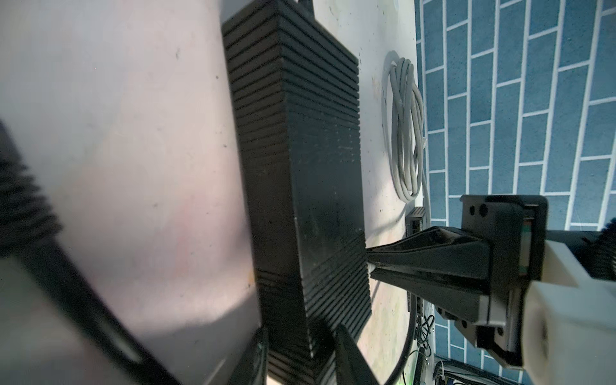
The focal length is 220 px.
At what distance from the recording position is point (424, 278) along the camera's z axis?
139 millimetres

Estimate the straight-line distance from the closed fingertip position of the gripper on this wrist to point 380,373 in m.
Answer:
0.22

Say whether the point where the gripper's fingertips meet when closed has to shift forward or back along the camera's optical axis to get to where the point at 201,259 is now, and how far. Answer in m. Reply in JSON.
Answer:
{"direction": "back", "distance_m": 0.020}

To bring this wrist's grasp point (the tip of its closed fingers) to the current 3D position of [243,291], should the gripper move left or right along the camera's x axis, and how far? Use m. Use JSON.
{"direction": "left", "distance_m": 0.022}

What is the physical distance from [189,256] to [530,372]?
146 millimetres

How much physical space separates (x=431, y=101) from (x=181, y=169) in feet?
1.98

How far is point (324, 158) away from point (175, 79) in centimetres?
5.8

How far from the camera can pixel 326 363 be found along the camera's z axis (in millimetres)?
93

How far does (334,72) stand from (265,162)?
5.5 centimetres

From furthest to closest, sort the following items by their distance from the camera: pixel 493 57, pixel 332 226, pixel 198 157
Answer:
pixel 493 57 > pixel 332 226 > pixel 198 157

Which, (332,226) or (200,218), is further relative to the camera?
(332,226)

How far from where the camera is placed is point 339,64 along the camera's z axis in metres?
0.10

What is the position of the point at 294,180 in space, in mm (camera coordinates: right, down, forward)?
(-2, -10, 77)

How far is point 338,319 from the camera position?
10.1cm

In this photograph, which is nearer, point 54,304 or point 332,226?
point 54,304

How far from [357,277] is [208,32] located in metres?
0.12

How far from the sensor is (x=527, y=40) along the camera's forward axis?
401 millimetres

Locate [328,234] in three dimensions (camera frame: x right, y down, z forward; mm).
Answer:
(12, 10, 95)

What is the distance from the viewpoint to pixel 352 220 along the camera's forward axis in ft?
0.37

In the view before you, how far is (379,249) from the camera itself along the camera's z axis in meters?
0.16

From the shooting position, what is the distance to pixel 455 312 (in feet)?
0.42

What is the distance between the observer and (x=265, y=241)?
0.09m

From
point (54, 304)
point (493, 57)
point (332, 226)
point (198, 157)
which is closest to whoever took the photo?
point (54, 304)

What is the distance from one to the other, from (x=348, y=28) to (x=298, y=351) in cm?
21.0

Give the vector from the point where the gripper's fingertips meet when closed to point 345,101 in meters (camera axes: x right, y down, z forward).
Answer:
(0.024, -0.102, 0.015)

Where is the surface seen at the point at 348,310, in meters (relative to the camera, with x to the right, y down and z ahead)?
(0.025, 0.048, 0.109)
